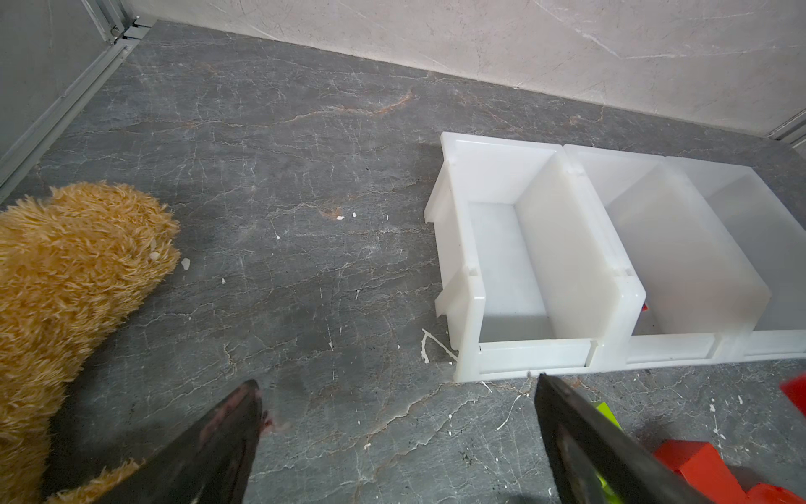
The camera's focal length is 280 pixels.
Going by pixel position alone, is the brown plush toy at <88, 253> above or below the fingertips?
above
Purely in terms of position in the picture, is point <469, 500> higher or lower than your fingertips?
lower
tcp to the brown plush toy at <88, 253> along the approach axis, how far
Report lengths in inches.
~2.5in
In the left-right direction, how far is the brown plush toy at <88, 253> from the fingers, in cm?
left 16.1cm
